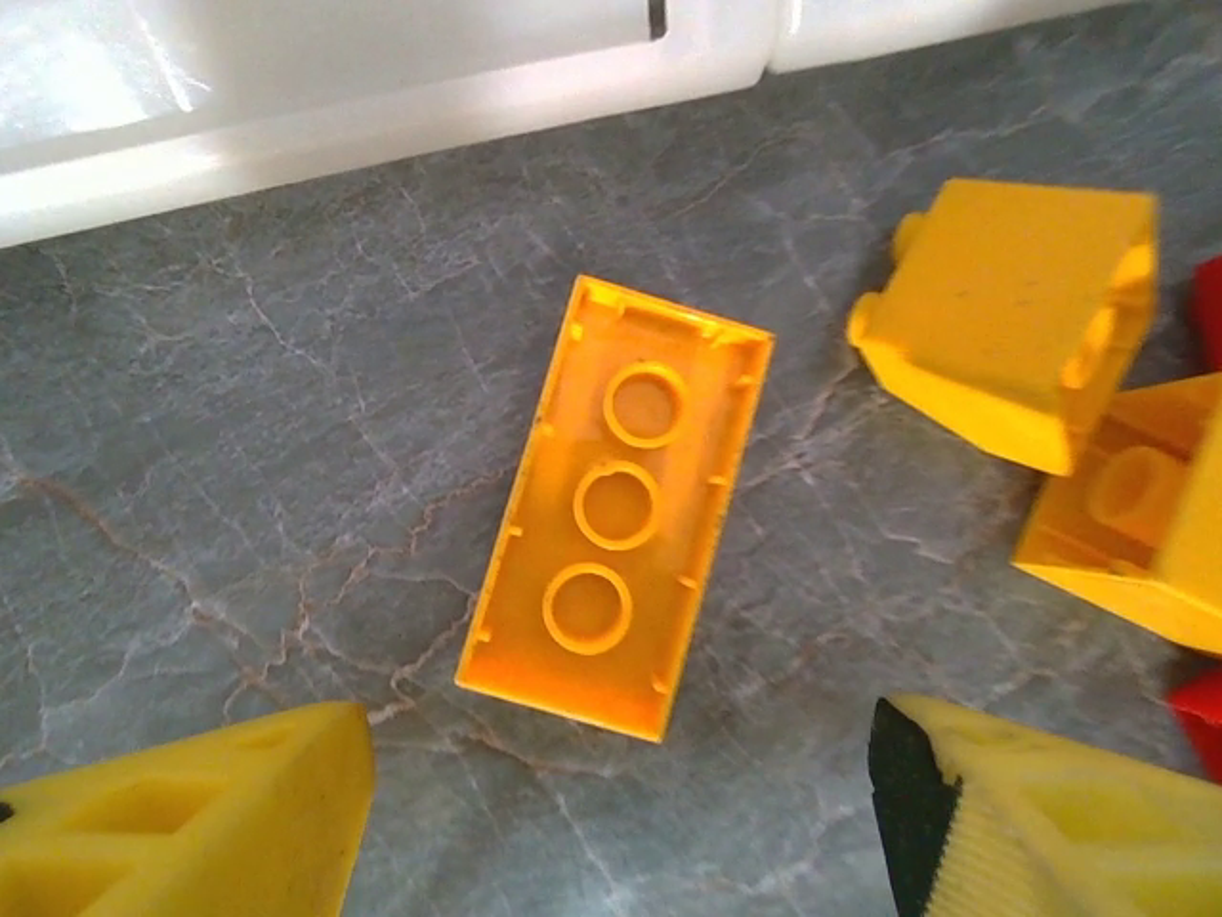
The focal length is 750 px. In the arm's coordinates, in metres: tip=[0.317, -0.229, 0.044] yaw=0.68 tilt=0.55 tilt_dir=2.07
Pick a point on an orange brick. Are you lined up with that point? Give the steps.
Orange brick: pixel (617, 507)
Going straight down, the gripper lands at: (600, 705)
Gap right in the image ≈ 0.003 m
Gap up in the image ≈ 0.029 m
Image right, in the arm's axes = (cos(yaw), sin(yaw)) = (cos(0.68), sin(0.68)) = (0.778, 0.629)
Image up, in the arm's axes = (-sin(yaw), cos(yaw)) = (-0.629, 0.778)
Move = gap right × image right + gap up × image up = 0.003 × (0.778, 0.629) + 0.029 × (-0.629, 0.778) = (-0.016, 0.024) m
Target = tip + move = (0.317, -0.229) + (-0.016, 0.024) = (0.301, -0.205) m
Length of the move = √((-0.016)² + 0.024²) = 0.029 m
Lined up (within 0.02 m)? 0.029 ≥ 0.02, so no
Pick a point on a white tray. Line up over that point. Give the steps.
White tray: pixel (380, 86)
Going straight down, the gripper lands at: (600, 705)
Gap right in the image ≈ -0.028 m
Gap up in the image ≈ 0.081 m
Image right, in the arm's axes = (cos(yaw), sin(yaw)) = (cos(0.68), sin(0.68)) = (0.778, 0.629)
Image up, in the arm's axes = (-sin(yaw), cos(yaw)) = (-0.629, 0.778)
Move = gap right × image right + gap up × image up = -0.028 × (0.778, 0.629) + 0.081 × (-0.629, 0.778) = (-0.073, 0.045) m
Target = tip + move = (0.317, -0.229) + (-0.073, 0.045) = (0.244, -0.184) m
Length of the move = √((-0.073)² + 0.045²) = 0.086 m
Lined up to begin with (within 0.02 m)? 0.086 ≥ 0.02, so no
